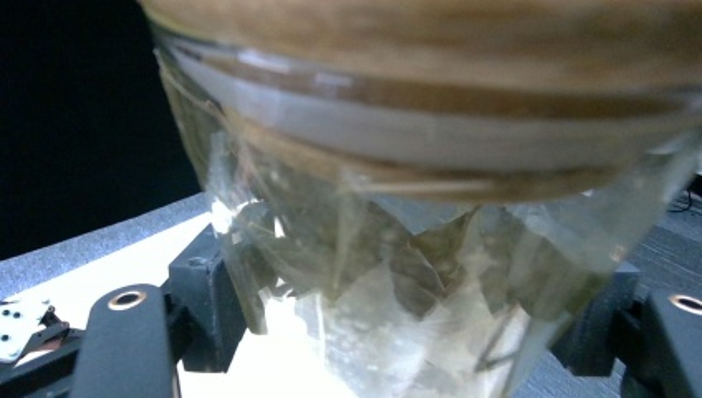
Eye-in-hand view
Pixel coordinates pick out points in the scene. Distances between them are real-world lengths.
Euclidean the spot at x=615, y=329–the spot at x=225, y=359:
0.08 metres
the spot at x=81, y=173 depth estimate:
1.10 metres
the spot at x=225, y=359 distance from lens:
0.08 metres
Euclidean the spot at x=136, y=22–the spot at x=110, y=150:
0.39 metres
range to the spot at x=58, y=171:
1.05 metres
